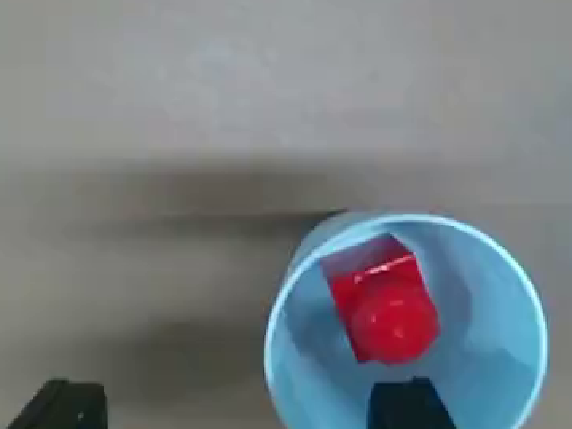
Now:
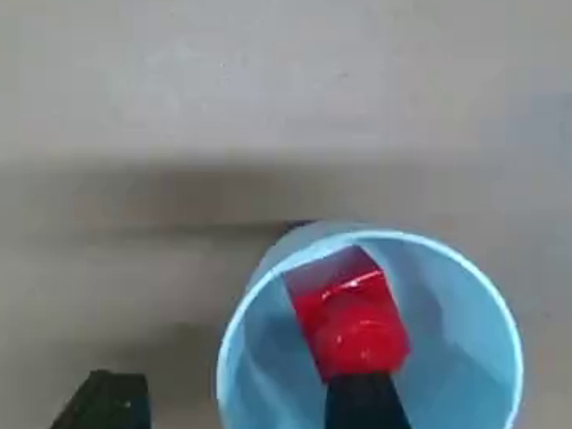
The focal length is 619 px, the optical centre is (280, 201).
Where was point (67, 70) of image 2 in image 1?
[107, 73]
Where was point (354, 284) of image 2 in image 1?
[386, 268]
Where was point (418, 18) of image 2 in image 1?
[439, 20]
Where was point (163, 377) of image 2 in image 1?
[197, 363]
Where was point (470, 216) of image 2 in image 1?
[490, 209]
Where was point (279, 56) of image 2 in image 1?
[307, 58]
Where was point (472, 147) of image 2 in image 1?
[492, 143]
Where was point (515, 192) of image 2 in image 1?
[534, 186]
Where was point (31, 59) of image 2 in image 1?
[73, 63]
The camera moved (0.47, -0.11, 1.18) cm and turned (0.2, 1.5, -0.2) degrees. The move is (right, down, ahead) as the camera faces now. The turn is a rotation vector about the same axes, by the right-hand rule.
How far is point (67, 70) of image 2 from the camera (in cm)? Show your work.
Same point in image 1: (107, 73)
Lens distortion: small
Corrected for the turn = (107, 73) rotated by (-0.2, -1.5, 0.2) degrees = (90, 74)
Parallax in x = 90 − 67 = 23 px
Pixels from centre = 90 − 280 = -190 px
Depth = (focal length × move right − pixels from centre × move ahead) ÷ parallax = (619 × 0.47 − (-190) × 1.18) ÷ 23 = (290.93 − (-224.2)) ÷ 23 = 515.13 ÷ 23 = 22.4 cm
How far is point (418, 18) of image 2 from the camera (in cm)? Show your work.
Same point in image 1: (439, 20)
Lens distortion: small
Corrected for the turn = (439, 20) rotated by (-0.2, -1.5, 0.2) degrees = (422, 24)
Parallax in y = 24 − 18 = 6 px, too small to triangulate
Estimated depth ≈ 22.4 cm
